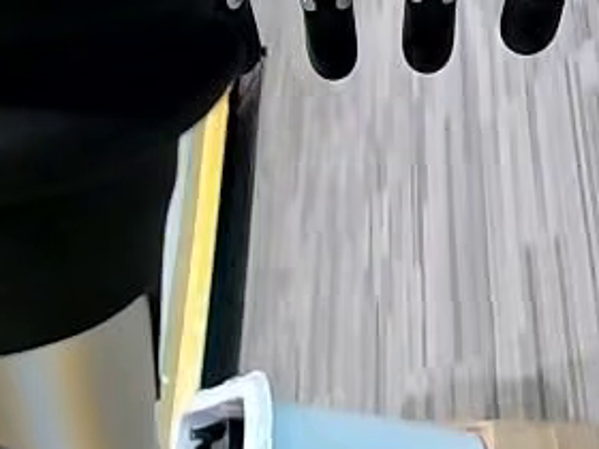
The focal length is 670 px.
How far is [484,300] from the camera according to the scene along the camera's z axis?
0.918m

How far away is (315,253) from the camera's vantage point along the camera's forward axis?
141.6 cm

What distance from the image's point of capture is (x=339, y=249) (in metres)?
1.323

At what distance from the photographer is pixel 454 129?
0.995 metres

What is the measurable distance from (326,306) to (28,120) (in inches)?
51.69

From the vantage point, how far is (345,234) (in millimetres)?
1307

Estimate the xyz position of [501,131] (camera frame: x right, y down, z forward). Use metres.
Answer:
(0.279, -0.128, 0.899)

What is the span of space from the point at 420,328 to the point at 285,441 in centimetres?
50.4

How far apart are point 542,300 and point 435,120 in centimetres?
35.8

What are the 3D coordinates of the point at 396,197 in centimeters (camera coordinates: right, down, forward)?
(16.6, -4.5, 114.0)

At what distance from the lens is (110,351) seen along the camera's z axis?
0.234ft

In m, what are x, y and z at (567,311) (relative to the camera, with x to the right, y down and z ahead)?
(0.317, 0.103, 0.774)

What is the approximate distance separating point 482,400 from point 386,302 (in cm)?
28.1

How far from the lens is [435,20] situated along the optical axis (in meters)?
0.169

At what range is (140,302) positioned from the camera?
0.234ft

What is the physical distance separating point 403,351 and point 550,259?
14.00 inches

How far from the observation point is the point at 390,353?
112.5 centimetres
